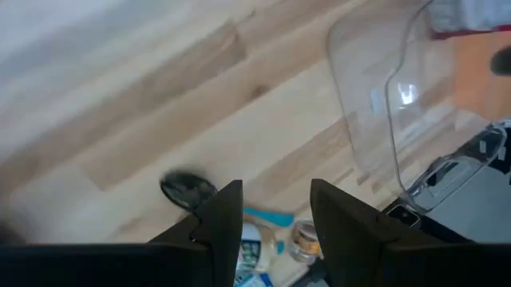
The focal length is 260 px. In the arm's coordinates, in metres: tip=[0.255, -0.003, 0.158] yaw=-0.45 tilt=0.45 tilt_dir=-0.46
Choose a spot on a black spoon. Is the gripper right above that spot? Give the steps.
Black spoon: pixel (187, 188)
Spot straight below the gripper: (191, 110)
Gap right in the image ≈ -0.013 m
Gap up in the image ≈ -0.083 m
Image right, in the arm's axes = (cos(yaw), sin(yaw)) = (cos(-0.45), sin(-0.45)) = (0.900, -0.435)
Image up, in the arm's axes = (-sin(yaw), cos(yaw)) = (0.435, 0.900)
Move = gap right · image right + gap up · image up = -0.013 · (0.900, -0.435) + (-0.083) · (0.435, 0.900) = (-0.048, -0.069) m
Goal = tip + move = (0.255, -0.003) + (-0.048, -0.069) = (0.207, -0.072) m
Length of the move = √((-0.048)² + (-0.069)²) = 0.084 m
Lined up (within 0.02 m)? 0.084 ≥ 0.02, so no
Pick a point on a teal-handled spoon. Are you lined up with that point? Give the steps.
Teal-handled spoon: pixel (267, 218)
Spot straight below the gripper: (191, 110)
Gap right in the image ≈ 0.090 m
Gap up in the image ≈ -0.160 m
Image right, in the arm's axes = (cos(yaw), sin(yaw)) = (cos(-0.45), sin(-0.45)) = (0.900, -0.435)
Image up, in the arm's axes = (-sin(yaw), cos(yaw)) = (0.435, 0.900)
Move = gap right · image right + gap up · image up = 0.090 · (0.900, -0.435) + (-0.160) · (0.435, 0.900) = (0.011, -0.183) m
Goal = tip + move = (0.255, -0.003) + (0.011, -0.183) = (0.266, -0.186) m
Length of the move = √(0.011² + (-0.183)²) = 0.183 m
Lined up (within 0.02 m)? 0.183 ≥ 0.02, so no
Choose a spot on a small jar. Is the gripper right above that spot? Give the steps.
Small jar: pixel (304, 237)
Spot straight below the gripper: (191, 110)
Gap right in the image ≈ 0.138 m
Gap up in the image ≈ -0.193 m
Image right, in the arm's axes = (cos(yaw), sin(yaw)) = (cos(-0.45), sin(-0.45)) = (0.900, -0.435)
Image up, in the arm's axes = (-sin(yaw), cos(yaw)) = (0.435, 0.900)
Move = gap right · image right + gap up · image up = 0.138 · (0.900, -0.435) + (-0.193) · (0.435, 0.900) = (0.040, -0.234) m
Goal = tip + move = (0.255, -0.003) + (0.040, -0.234) = (0.295, -0.237) m
Length of the move = √(0.040² + (-0.234)²) = 0.237 m
Lined up (within 0.02 m)? 0.237 ≥ 0.02, so no
